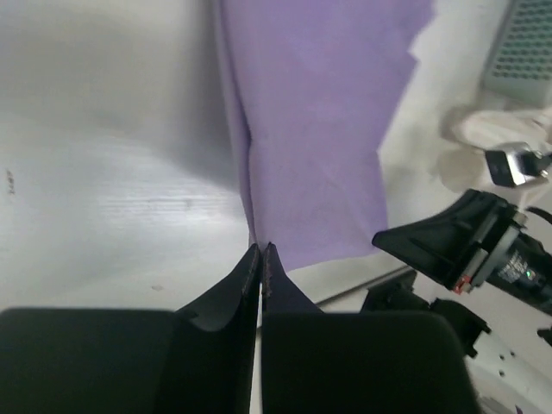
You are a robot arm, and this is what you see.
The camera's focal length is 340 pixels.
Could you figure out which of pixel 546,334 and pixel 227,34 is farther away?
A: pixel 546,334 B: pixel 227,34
A
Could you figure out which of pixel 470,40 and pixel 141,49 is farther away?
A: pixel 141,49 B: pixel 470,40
B
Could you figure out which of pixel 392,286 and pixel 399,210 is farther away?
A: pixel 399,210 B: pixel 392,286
B
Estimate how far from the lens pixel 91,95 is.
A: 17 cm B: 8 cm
A
